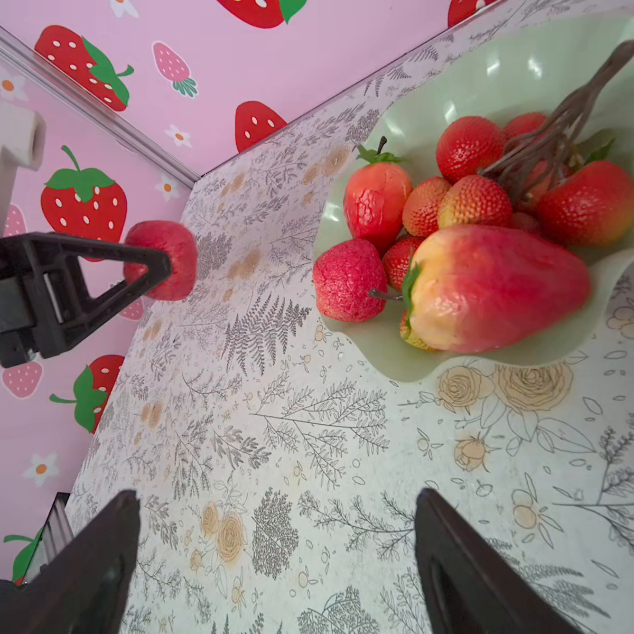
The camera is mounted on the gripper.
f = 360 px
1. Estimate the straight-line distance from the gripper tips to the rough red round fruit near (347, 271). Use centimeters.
The rough red round fruit near (347, 271) is 16 centimetres away.
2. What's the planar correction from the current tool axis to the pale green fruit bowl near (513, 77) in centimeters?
Slide 17 centimetres to the right and 11 centimetres up.
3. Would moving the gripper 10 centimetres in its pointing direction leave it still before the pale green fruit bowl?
Yes
